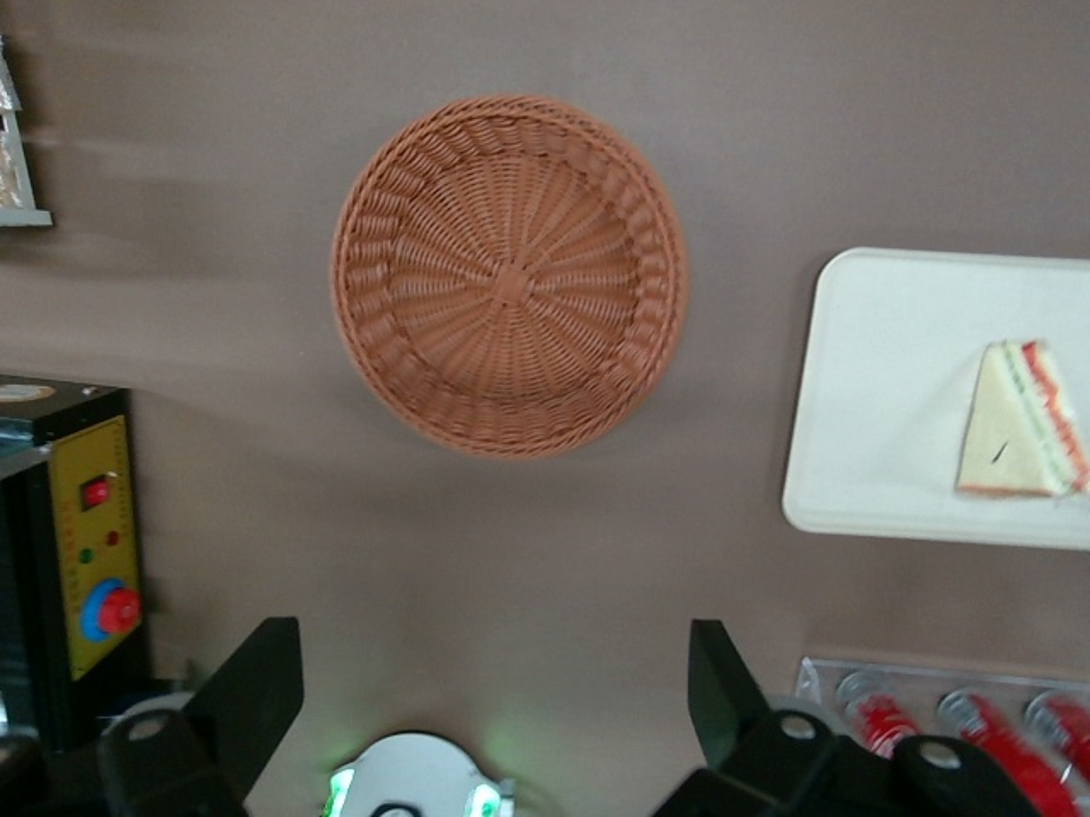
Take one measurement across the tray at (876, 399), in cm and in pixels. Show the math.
Actual span ≈ 27.2 cm
Edges: (935, 539), (952, 253)
Span in the image = √((952 − 935)² + (539 − 253)²) = 287 px
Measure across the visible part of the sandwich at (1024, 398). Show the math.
Actual span ≈ 13.6 cm
Edges: (1021, 493), (1026, 342)
Span in the image = √((1026 − 1021)² + (493 − 342)²) = 151 px
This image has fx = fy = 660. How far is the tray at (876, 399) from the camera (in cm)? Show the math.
Depth = focal length × actual span / span in the image = 660 × 27.2 / 287 = 62.6 cm
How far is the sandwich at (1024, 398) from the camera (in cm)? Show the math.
Depth = focal length × actual span / span in the image = 660 × 13.6 / 151 = 59.4 cm
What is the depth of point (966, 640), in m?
0.675
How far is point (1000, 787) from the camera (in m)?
0.090
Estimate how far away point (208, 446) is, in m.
0.651
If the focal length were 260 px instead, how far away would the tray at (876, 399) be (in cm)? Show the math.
Depth = focal length × actual span / span in the image = 260 × 27.2 / 287 = 24.6 cm
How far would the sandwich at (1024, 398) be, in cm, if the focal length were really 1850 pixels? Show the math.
Depth = focal length × actual span / span in the image = 1850 × 13.6 / 151 = 166.6 cm
